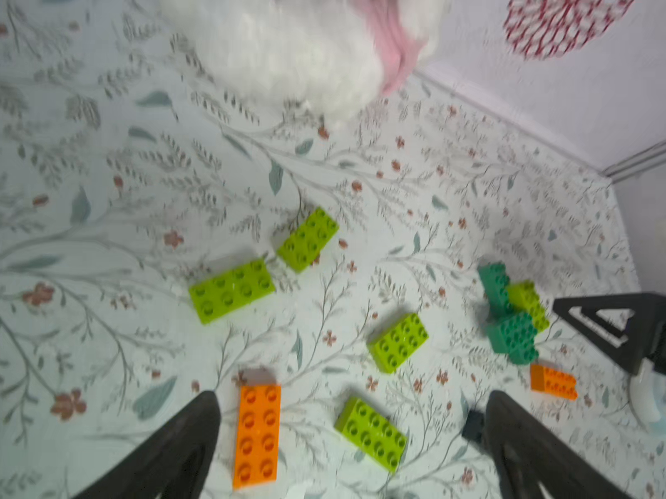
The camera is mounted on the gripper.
### If the base green brick at (x=398, y=342) were turned to face the orange lego brick at (x=260, y=399), would it be facing to the right or left in the photo?
Left.

### From the camera's view, is it false that the base green brick at (x=398, y=342) is to the left of the gripper?
Yes.

### An arrow drawn on the photo from the orange lego brick at (x=260, y=399) to the lime green brick at (x=363, y=425) points which way horizontally, left or right?
Right.

